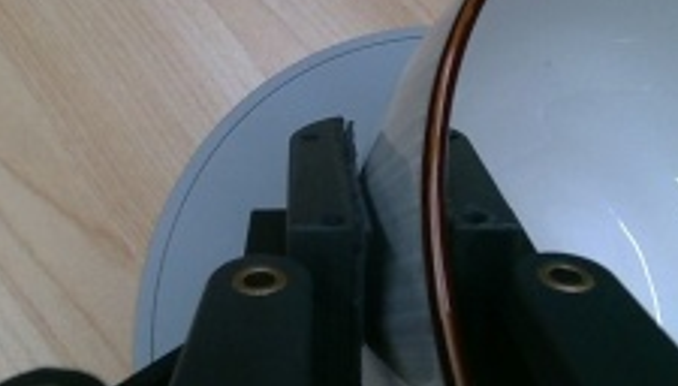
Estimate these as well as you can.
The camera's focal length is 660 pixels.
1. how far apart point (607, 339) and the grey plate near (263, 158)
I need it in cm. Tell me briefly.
Between point (607, 339) and the grey plate near (263, 158), the distance is 11.0 centimetres.
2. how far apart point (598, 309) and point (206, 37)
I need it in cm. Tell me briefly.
Between point (598, 309) and point (206, 37), the distance is 13.9 centimetres.
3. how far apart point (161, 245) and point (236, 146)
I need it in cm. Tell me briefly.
Between point (161, 245) and point (236, 146), the distance is 3.0 centimetres.
